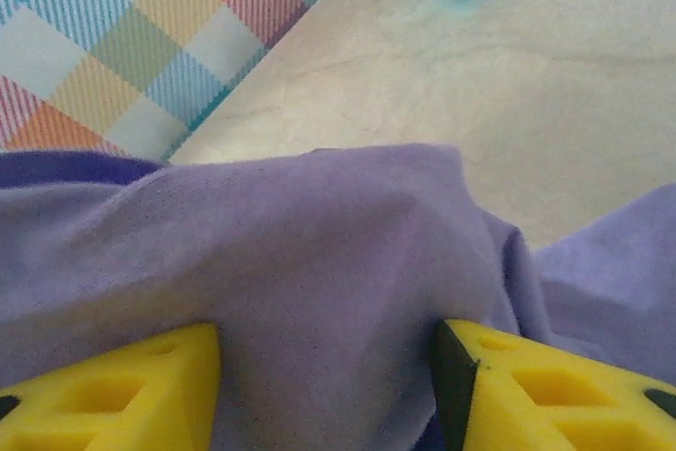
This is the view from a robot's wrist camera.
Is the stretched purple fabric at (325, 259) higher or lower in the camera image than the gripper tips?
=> higher
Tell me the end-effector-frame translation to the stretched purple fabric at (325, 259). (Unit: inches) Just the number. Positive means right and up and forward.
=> [+0.0, +0.7, +0.2]
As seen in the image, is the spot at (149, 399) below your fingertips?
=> yes
